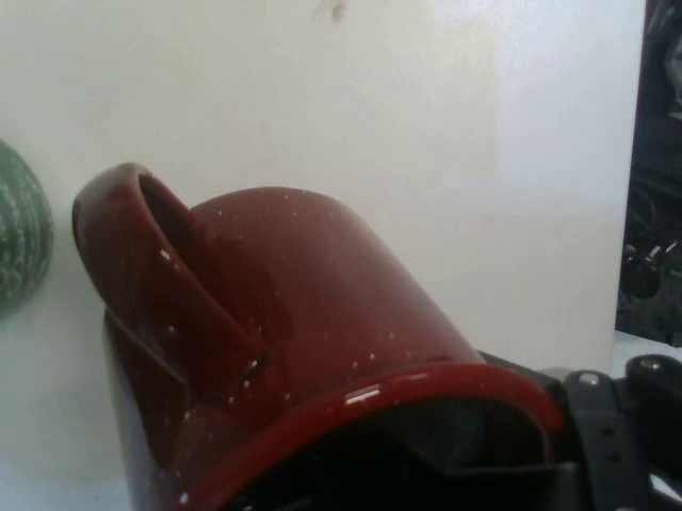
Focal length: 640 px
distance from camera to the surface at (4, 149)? 22.8 cm
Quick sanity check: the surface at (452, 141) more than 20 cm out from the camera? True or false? True
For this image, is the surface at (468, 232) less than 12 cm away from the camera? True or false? False
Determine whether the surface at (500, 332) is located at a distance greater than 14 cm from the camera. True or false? True
